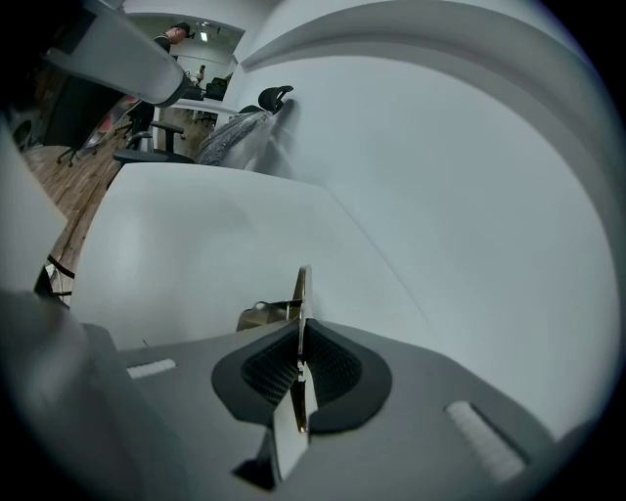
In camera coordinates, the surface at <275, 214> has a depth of 30.6 centimetres.
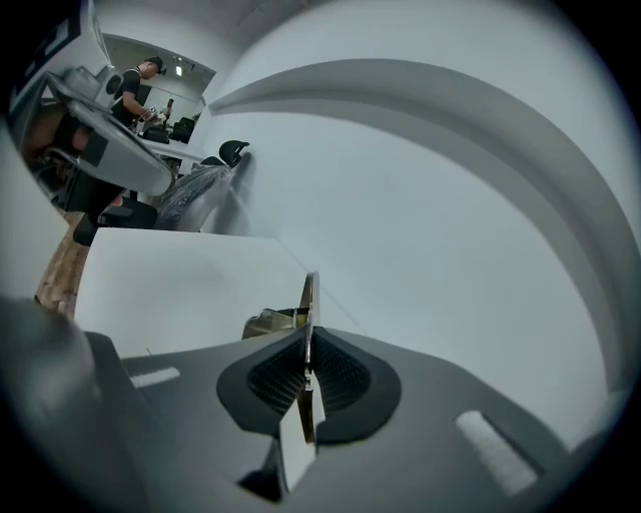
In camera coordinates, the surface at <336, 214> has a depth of 50.2 centimetres.
